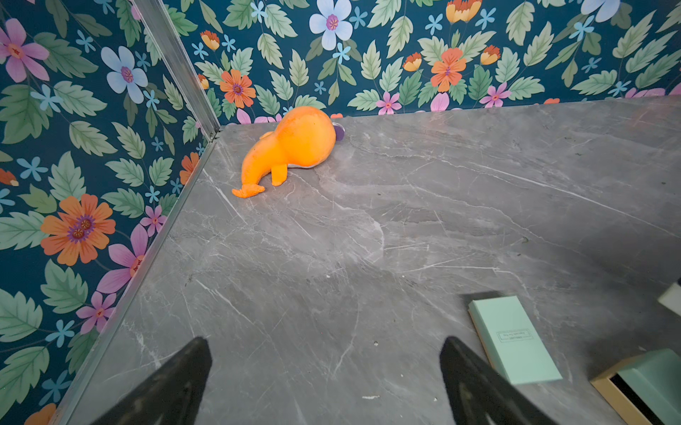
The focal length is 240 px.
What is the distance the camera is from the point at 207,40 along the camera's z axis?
519mm

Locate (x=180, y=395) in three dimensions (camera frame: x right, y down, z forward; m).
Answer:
(-0.044, 0.050, 0.070)

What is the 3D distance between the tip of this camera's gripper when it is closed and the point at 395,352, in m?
0.230

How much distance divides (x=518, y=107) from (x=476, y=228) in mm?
356

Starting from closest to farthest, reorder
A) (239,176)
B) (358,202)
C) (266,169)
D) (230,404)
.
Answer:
1. (230,404)
2. (358,202)
3. (266,169)
4. (239,176)

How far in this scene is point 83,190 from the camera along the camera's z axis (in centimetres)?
36.9

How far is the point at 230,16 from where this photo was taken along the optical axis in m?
0.482

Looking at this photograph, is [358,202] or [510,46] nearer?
[358,202]

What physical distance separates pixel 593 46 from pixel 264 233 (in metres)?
0.705

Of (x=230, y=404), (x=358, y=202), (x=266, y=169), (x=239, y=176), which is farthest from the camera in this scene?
(x=239, y=176)

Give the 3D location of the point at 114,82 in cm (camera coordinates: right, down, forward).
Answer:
(-37.8, -21.7, 42.4)

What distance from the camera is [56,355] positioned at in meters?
0.330

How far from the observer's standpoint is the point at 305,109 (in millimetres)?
442

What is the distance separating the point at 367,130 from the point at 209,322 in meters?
0.459

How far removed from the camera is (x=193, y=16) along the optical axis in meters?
0.489

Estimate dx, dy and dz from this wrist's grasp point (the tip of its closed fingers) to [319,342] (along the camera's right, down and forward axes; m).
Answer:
(-0.012, 0.101, 0.204)

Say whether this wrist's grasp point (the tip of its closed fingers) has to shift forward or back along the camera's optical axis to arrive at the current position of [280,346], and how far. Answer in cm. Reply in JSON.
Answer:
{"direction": "forward", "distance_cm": 20.6}

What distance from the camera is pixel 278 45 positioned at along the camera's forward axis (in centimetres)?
51.0

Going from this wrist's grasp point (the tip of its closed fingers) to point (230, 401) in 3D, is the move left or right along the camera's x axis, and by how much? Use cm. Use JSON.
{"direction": "left", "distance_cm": 11.3}

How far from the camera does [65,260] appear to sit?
1.131ft

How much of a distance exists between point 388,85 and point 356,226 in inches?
13.38

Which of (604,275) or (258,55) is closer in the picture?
(604,275)

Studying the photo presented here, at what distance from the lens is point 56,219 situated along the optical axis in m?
0.336

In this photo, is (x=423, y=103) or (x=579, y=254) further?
(x=423, y=103)

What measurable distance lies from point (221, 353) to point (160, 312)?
0.388ft

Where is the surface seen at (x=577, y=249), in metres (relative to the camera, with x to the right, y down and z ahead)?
(0.346, 0.047, 0.333)

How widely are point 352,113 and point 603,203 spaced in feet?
1.588
